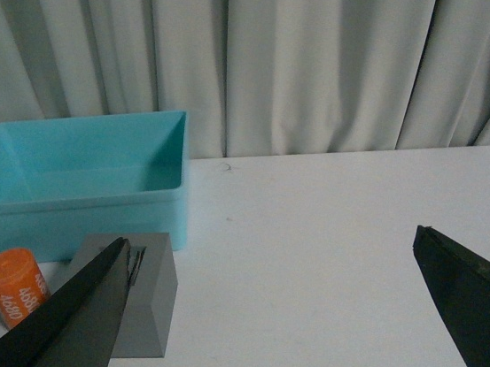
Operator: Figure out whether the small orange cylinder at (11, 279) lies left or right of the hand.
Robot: left
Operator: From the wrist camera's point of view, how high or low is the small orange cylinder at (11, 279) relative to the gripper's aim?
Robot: down: 0.188 m
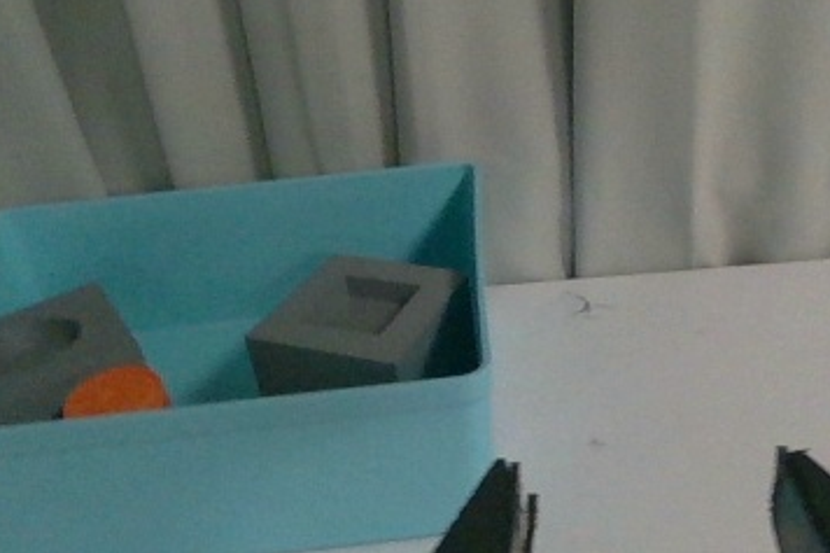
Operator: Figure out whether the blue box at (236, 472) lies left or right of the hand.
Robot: left
